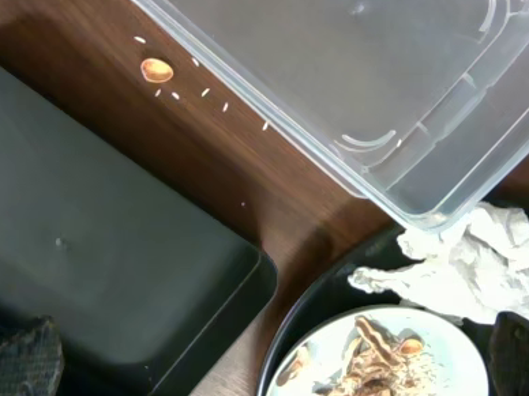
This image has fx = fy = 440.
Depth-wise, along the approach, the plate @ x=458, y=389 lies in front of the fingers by 7.2in.
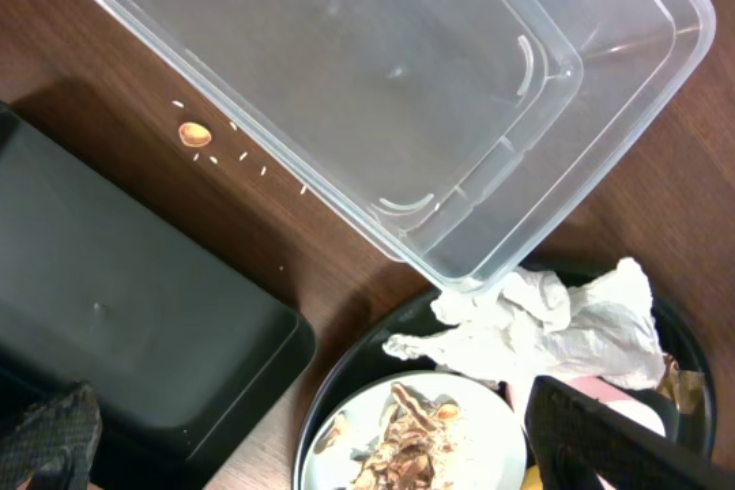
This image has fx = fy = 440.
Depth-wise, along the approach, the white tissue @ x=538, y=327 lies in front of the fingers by 7.4in.
